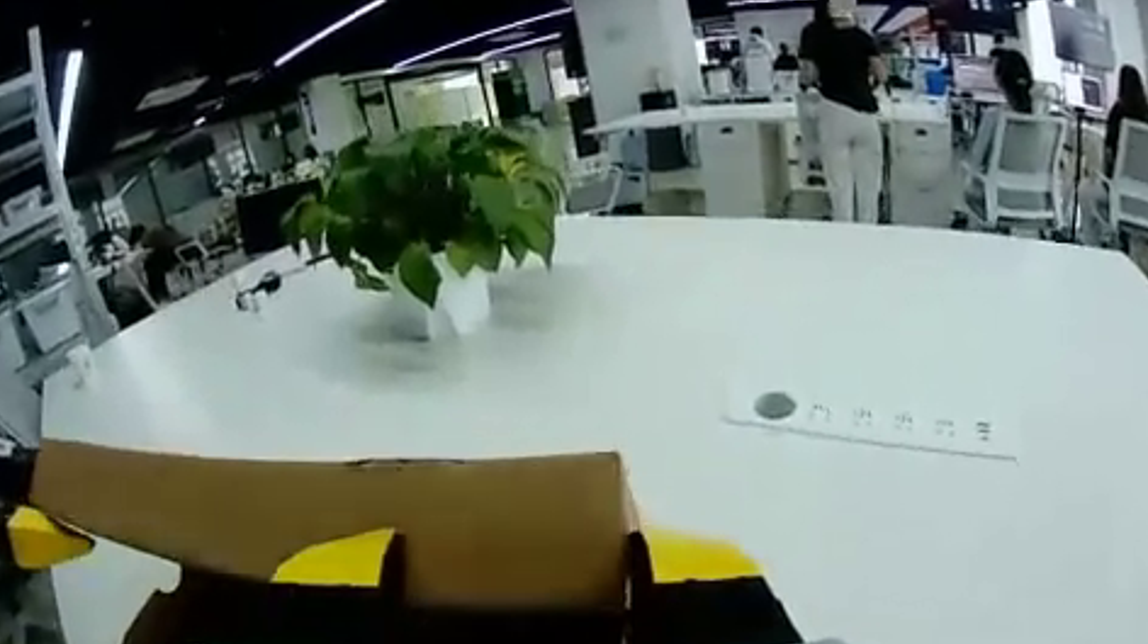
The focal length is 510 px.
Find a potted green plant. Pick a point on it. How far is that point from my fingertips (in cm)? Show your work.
Where the fingertips would meet: at (555, 520), depth ≈ 12.8 cm
Potted green plant: at (434, 205), depth ≈ 59.1 cm
Ahead = object depth - fingertip depth = 59.1 - 12.8 = 46.3 cm
Right of the fingertips ≈ -10.4 cm
Down from the fingertips ≈ -18.1 cm
Total distance = √(ahead² + right² + down²) = √(46.3² + (-10.4)² + (-18.1)²) = 50.8 cm
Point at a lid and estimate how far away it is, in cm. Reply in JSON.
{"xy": [341, 521], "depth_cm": 11.9}
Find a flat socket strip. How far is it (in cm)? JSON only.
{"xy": [871, 424], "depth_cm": 35.6}
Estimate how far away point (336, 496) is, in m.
0.126
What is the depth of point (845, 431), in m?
0.361
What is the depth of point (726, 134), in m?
2.717
